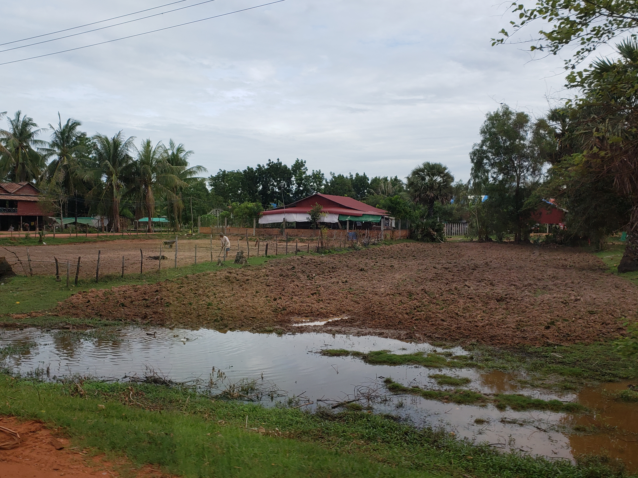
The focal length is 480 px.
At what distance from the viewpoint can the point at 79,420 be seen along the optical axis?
16.6ft

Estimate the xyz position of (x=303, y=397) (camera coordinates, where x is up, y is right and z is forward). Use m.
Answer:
(-2.37, -0.23, 7.21)

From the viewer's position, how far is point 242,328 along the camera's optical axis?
456 inches

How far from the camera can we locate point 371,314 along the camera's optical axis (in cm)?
1267

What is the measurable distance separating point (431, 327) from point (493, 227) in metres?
31.3

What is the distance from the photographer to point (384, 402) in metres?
6.91

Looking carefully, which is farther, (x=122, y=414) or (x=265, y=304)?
(x=265, y=304)

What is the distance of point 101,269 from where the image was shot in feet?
62.5

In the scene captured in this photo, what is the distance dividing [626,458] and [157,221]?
6215 cm

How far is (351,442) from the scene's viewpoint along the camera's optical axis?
529 cm

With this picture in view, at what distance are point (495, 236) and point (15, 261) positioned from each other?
40.8 m

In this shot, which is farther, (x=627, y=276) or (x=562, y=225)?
(x=562, y=225)

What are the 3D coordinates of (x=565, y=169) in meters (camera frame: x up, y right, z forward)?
(1.09, 3.87, 7.58)

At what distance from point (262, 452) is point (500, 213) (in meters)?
37.5

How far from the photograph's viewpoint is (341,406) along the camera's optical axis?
267 inches

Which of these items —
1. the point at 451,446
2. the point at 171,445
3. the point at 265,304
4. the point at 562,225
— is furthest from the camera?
the point at 562,225

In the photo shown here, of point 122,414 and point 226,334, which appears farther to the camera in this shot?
point 226,334

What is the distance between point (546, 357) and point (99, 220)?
164 feet

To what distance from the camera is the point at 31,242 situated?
101 feet

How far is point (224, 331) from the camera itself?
11.3 m

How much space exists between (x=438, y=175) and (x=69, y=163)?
118 ft

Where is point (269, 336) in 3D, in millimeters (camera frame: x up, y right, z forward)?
(-2217, -1133, 10969)

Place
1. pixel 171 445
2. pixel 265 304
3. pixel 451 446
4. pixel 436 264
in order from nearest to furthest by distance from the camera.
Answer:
pixel 171 445, pixel 451 446, pixel 265 304, pixel 436 264
